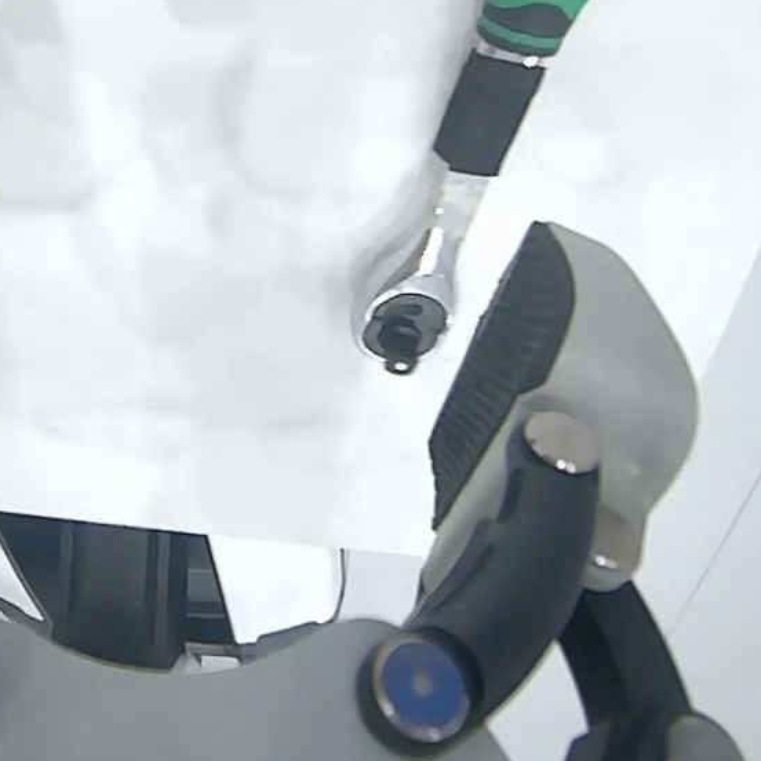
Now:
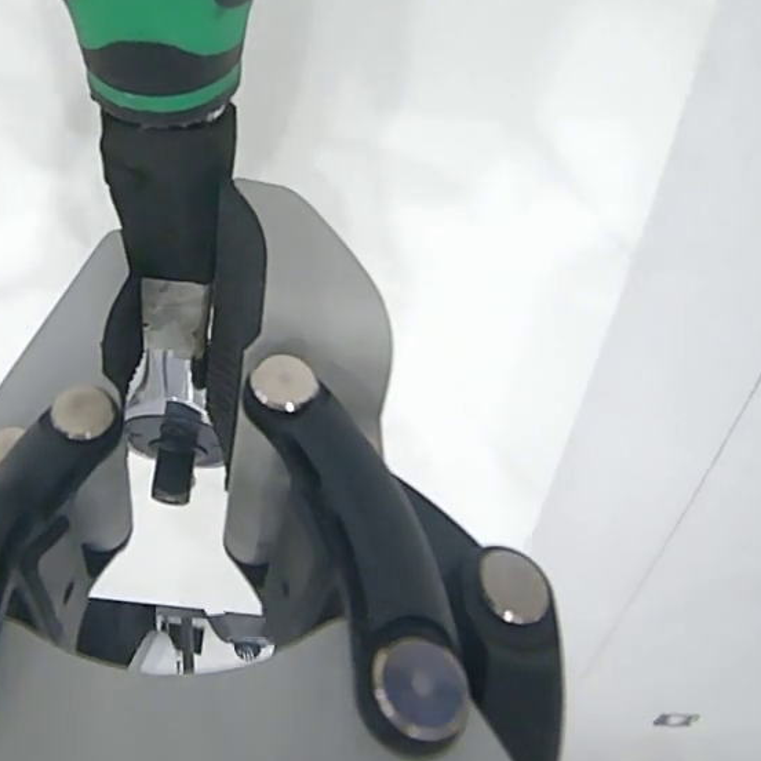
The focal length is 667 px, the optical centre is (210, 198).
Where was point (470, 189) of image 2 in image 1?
[684, 77]
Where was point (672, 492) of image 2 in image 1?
[694, 549]
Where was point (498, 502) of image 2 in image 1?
hidden
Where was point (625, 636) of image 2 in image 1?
hidden
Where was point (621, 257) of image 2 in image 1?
out of view
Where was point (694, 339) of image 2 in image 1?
[721, 387]
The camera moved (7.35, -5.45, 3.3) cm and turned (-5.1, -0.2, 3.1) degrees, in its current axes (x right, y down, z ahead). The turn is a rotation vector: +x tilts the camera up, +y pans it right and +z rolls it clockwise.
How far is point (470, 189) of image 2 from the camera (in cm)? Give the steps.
In image 1: (684, 77)
Lens distortion: too large to triangulate
Depth: about 13.9 cm
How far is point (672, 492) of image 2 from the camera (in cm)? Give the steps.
In image 1: (694, 549)
Lens distortion: too large to triangulate
Depth: about 116.4 cm
